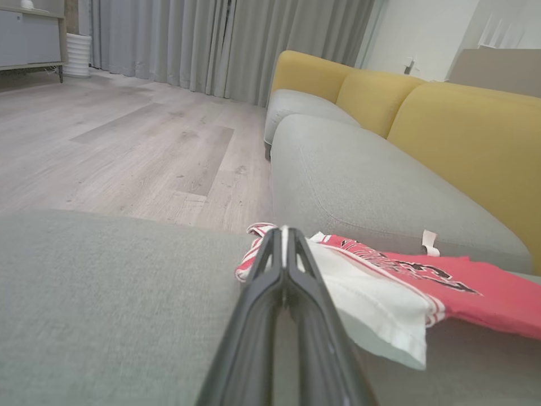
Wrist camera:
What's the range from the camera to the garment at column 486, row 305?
8.1 inches

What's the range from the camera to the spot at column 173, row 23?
120.3 inches

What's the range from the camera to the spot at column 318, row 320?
2.6 inches

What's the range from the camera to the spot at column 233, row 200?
46.6 inches

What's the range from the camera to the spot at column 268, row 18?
120.5 inches

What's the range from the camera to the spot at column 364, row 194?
23.3 inches

